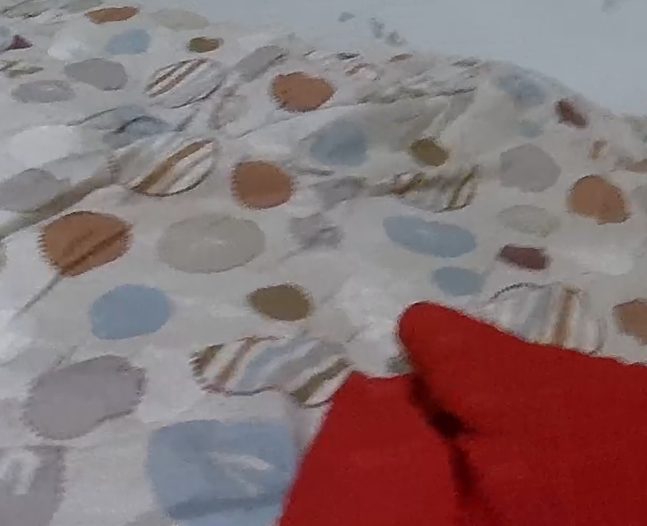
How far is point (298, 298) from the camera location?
0.359 meters

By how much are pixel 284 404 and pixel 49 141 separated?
32.2 cm

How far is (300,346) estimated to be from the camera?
31.0cm

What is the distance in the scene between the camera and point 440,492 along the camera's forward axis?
20.8 centimetres

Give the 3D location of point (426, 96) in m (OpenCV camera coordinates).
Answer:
(0.095, -0.168, 0.572)

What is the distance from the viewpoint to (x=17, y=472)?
0.210 m

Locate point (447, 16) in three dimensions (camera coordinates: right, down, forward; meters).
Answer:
(0.266, -0.610, 1.336)

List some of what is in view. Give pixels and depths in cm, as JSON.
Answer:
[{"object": "spotted bedspread", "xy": [146, 223], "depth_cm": 41.6}]

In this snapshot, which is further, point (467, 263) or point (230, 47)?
point (230, 47)

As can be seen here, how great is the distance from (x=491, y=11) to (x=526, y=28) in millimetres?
93

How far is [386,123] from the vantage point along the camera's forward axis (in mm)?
544

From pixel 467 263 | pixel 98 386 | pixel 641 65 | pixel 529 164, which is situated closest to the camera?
pixel 98 386

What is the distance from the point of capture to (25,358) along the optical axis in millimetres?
298

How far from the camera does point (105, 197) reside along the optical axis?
1.366 feet

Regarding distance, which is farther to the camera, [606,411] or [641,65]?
[641,65]

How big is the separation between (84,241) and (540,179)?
38.8cm

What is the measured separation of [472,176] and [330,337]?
26.5 cm

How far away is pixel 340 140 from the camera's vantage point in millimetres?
522
